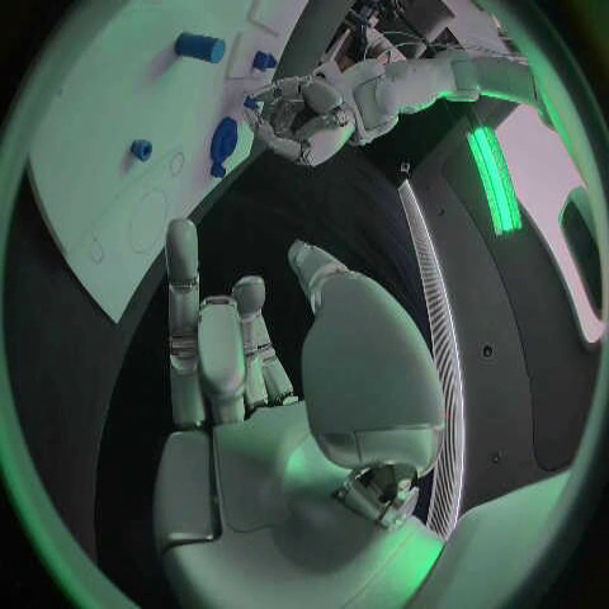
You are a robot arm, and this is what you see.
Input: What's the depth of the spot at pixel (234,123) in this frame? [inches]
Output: 7.6 in.
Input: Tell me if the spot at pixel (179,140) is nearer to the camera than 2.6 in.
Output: No.
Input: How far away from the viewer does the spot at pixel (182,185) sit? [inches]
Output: 6.8 in.
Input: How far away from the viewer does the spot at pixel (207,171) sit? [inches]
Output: 8.5 in.
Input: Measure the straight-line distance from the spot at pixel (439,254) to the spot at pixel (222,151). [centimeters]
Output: 253.0 cm.
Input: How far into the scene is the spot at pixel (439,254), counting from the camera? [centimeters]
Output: 176.7 cm.
